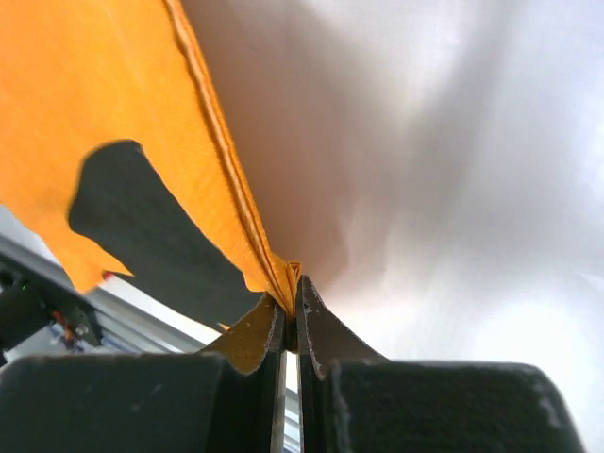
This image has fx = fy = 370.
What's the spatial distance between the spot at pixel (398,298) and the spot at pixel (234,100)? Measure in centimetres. I get 12.8 centimetres.
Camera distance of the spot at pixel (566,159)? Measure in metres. It's about 0.124 metres away.
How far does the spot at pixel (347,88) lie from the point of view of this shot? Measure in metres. Estimated at 0.149 metres.
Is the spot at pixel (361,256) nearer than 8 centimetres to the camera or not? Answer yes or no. no
